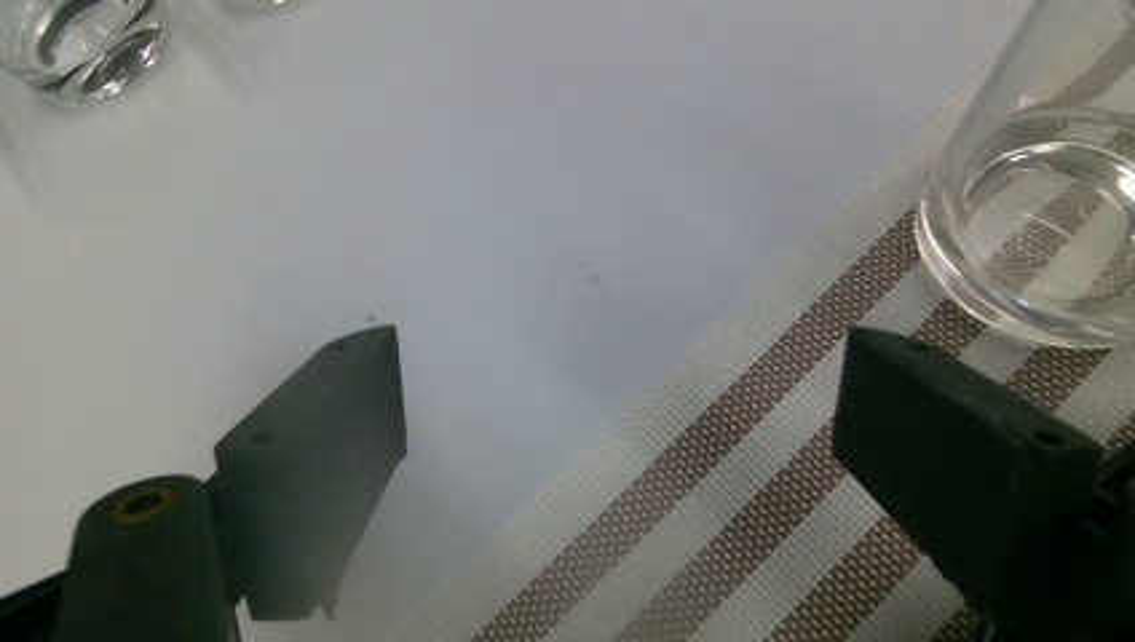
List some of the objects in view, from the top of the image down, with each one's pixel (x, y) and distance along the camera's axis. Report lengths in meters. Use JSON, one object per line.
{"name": "clear drinking glass", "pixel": [1026, 218], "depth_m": 0.157}
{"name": "striped woven placemat", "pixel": [718, 506], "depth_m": 0.145}

